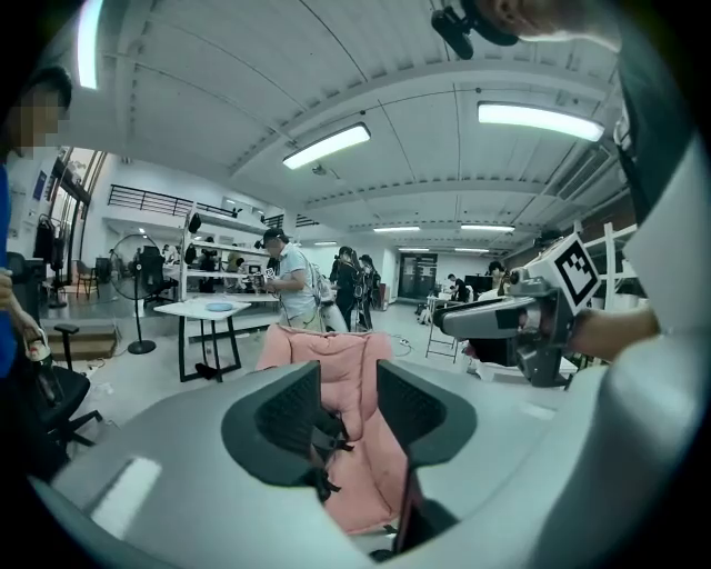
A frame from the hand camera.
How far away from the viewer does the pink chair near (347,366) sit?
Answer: I'd say 0.775 m.
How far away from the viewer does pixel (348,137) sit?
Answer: I'd say 1.375 m.
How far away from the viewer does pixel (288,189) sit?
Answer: I'd say 3.266 m.
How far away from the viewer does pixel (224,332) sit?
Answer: I'd say 2.223 m.
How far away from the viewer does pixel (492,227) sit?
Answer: I'd say 3.070 m.
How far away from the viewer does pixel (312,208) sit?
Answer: I'd say 3.909 m.
